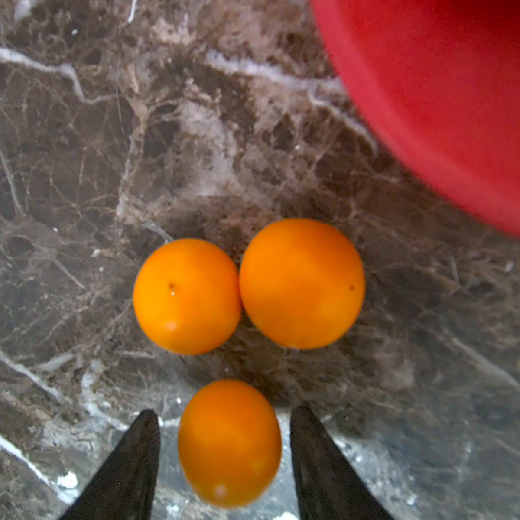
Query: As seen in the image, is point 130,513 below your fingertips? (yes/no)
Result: Yes
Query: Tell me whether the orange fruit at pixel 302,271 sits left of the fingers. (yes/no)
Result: No
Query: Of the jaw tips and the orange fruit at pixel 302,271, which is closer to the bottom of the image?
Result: The jaw tips
